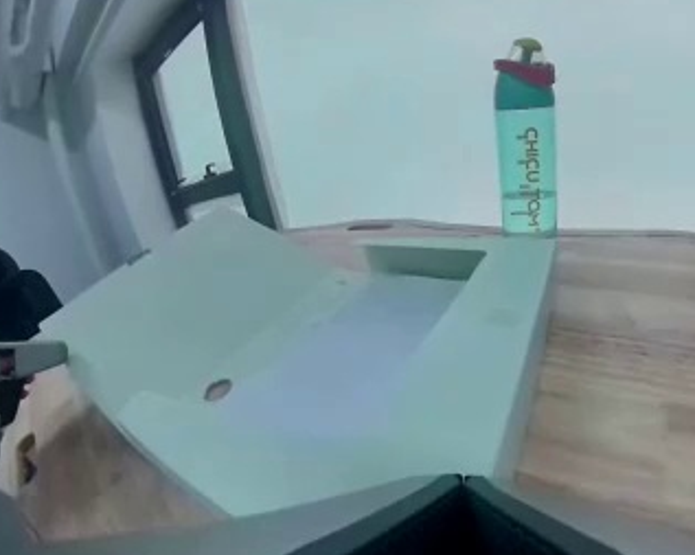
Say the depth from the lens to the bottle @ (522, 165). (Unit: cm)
Maybe 35.0 centimetres.

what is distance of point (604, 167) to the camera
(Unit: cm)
Somewhere near 60.7 centimetres.

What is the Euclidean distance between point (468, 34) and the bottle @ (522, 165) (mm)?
Approximately 613 millimetres.

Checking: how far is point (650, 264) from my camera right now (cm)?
It's 28.5 centimetres away.

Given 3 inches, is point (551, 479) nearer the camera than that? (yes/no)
no

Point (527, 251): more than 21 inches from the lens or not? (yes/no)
no

